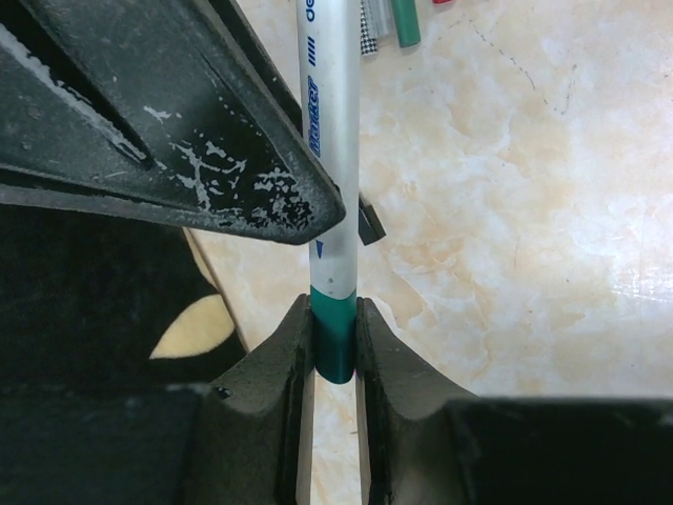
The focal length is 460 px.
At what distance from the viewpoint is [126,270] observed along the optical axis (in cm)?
35.0

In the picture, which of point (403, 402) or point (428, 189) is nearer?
point (403, 402)

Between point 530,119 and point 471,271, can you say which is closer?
point 530,119

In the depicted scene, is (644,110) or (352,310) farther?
(644,110)

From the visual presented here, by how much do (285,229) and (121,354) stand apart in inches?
11.90

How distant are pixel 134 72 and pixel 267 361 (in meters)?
0.057

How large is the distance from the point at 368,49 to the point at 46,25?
0.221m

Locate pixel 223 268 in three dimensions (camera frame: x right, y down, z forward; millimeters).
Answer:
(-96, 14, 387)

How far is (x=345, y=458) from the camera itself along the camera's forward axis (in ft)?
1.279

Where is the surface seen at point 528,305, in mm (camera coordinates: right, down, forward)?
(113, 31, 267)

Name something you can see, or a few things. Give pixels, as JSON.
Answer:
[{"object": "white-barrelled pen", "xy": [328, 158]}]

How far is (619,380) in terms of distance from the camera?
0.836 feet

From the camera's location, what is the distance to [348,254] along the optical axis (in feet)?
0.368

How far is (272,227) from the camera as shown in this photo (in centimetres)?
8.4

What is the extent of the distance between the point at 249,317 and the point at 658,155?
1.003 ft

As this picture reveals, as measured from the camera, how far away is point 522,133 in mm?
239

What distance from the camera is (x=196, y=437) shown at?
0.032 metres

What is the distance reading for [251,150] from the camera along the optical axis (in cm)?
7.6
